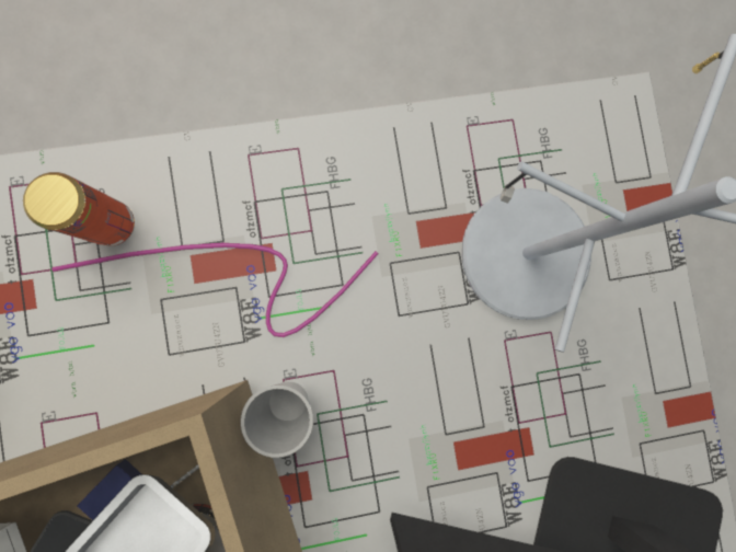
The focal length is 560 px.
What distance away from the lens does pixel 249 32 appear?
1.410 m

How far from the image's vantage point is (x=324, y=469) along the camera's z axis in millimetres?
645

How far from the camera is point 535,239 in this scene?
661 mm

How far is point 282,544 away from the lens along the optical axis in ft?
1.806

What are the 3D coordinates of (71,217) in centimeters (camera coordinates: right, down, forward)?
(-26.5, -5.3, 51.8)

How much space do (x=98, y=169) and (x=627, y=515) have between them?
2.406 feet

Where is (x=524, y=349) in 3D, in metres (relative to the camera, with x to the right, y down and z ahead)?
(0.188, 0.089, 0.666)

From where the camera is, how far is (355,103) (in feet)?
4.631

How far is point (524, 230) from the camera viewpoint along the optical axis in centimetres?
66.1

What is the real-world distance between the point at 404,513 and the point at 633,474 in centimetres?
27.6

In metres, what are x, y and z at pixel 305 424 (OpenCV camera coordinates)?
(-0.063, 0.152, 0.577)

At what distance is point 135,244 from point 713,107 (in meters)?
0.576

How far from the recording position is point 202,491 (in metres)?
0.634

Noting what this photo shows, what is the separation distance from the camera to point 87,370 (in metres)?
0.639

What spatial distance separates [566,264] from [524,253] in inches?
2.20

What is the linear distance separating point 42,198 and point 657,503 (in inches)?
28.84

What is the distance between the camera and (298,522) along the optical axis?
2.098ft
